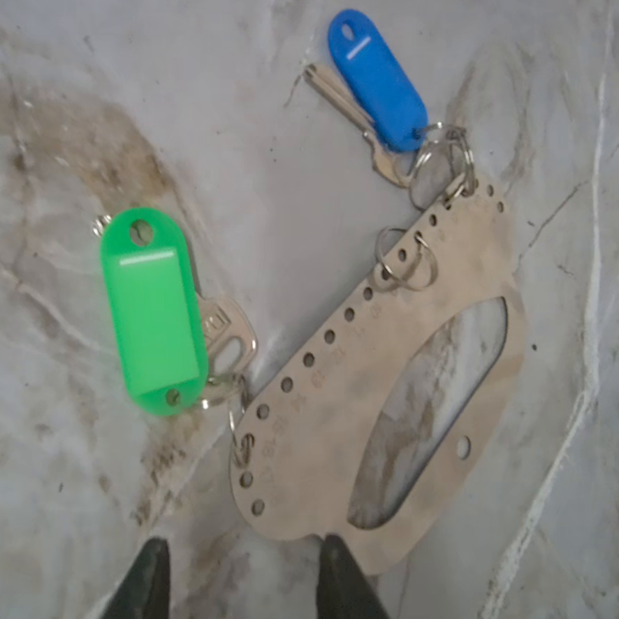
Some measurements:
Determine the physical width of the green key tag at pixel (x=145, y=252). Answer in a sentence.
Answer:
Side to side, the width of the green key tag at pixel (x=145, y=252) is about 0.8 inches.
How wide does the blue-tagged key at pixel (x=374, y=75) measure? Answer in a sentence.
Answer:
The width across the blue-tagged key at pixel (x=374, y=75) works out to 0.7 inches.
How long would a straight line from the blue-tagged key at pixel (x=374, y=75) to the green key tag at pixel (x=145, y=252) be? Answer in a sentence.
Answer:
From the blue-tagged key at pixel (x=374, y=75) to the green key tag at pixel (x=145, y=252) it is 3.7 inches.
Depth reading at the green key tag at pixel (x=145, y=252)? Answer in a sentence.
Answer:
The green key tag at pixel (x=145, y=252) has a depth from the camera of 4.5 inches.
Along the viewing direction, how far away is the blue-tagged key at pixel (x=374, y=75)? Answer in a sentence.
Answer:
Looking through the camera, the blue-tagged key at pixel (x=374, y=75) is about 6.0 inches away.
